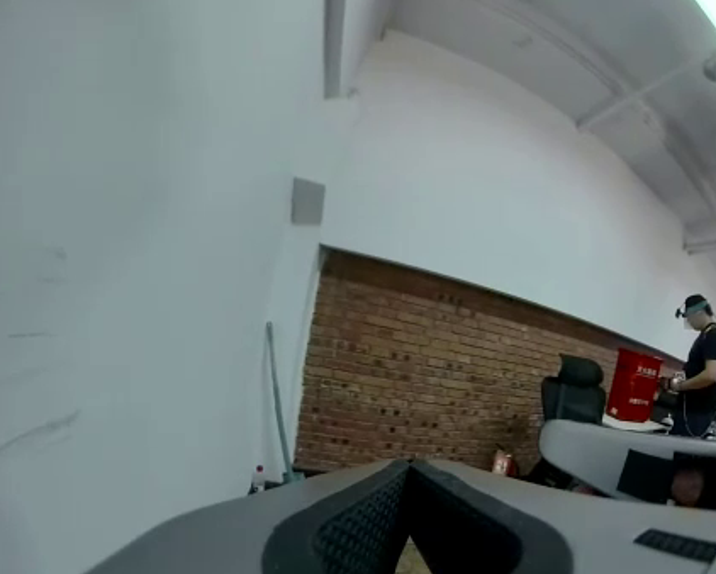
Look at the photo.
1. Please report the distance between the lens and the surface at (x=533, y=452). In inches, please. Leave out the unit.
55.4
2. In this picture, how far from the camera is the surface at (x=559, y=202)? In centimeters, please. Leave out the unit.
143.5
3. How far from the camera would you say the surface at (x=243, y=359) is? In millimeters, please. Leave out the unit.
976
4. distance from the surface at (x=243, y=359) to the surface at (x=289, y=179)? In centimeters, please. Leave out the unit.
76.5
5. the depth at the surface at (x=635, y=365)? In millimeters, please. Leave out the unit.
1095
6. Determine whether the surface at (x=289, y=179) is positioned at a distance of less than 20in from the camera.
no
